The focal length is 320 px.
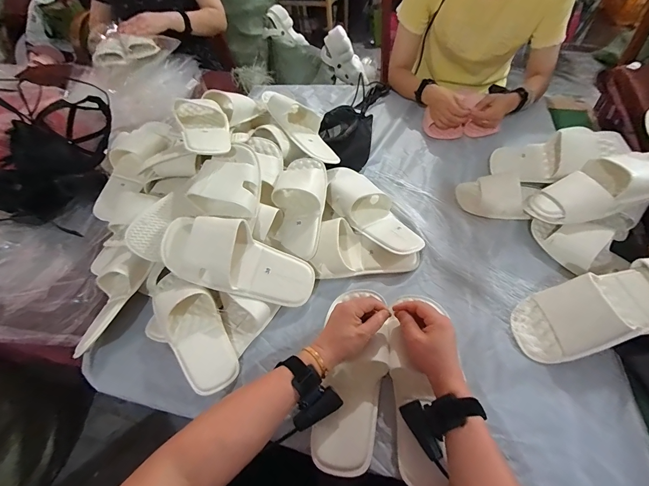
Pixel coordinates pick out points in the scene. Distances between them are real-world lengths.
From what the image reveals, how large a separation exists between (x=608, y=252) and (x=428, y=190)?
0.345 m

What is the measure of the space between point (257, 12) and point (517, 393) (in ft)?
7.852

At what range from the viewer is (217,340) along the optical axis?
53.9 centimetres

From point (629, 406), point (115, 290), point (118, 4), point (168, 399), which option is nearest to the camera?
point (629, 406)

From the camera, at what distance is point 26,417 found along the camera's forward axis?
0.906 m

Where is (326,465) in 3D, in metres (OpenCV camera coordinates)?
(0.003, 0.301, 0.431)

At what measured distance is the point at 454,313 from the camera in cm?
55.4

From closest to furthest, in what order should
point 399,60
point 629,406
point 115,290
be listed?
point 629,406 < point 115,290 < point 399,60

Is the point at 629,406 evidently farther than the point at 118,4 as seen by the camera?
No

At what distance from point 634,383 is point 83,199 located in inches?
44.02

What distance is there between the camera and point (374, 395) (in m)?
0.482

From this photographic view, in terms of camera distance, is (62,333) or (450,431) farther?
(62,333)

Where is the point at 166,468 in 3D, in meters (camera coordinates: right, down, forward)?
(-0.164, 0.235, 0.332)

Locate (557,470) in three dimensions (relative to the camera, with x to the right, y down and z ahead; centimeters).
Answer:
(30.9, 30.1, 42.2)

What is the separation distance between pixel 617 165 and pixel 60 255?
43.39 inches

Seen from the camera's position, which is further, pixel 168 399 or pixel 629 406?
pixel 168 399

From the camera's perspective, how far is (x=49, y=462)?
0.996 meters

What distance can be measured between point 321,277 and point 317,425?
0.250 m

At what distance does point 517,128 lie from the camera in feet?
2.689

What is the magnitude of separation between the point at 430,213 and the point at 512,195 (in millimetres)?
161

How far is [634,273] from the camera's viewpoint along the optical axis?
1.635 feet

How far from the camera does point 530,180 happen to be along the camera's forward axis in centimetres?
67.0

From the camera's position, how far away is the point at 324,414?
0.445 m
